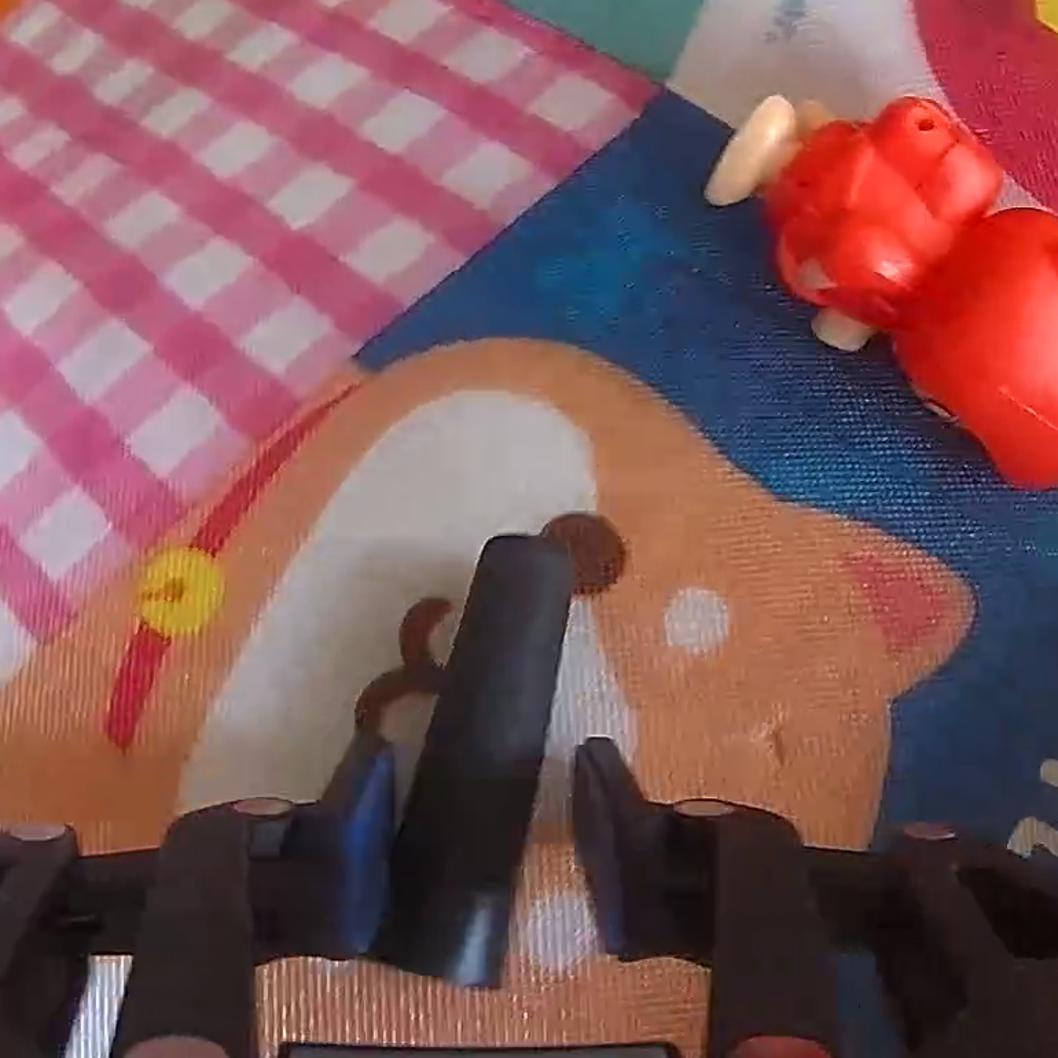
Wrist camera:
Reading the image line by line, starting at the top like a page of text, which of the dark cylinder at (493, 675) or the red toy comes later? the dark cylinder
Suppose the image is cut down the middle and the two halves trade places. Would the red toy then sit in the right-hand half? no
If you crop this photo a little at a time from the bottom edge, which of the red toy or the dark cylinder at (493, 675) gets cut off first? the dark cylinder
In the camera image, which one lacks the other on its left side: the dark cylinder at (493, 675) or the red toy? the dark cylinder
